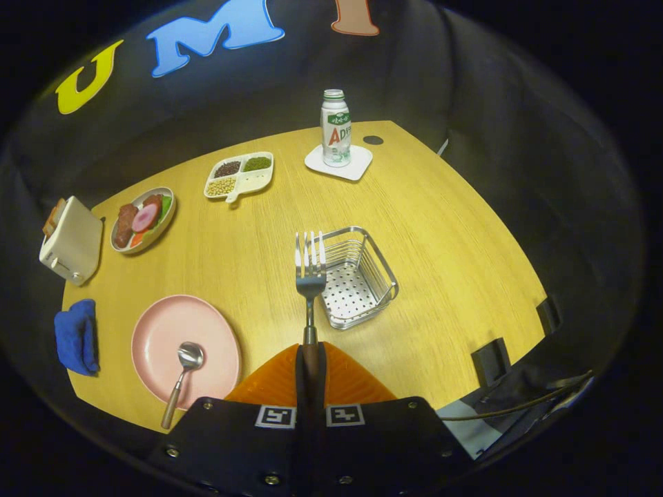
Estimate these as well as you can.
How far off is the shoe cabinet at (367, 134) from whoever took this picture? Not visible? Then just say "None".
None
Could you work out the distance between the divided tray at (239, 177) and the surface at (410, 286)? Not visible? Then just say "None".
About 41.8 cm.
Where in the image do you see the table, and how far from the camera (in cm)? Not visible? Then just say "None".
(439, 228), 35.6 cm
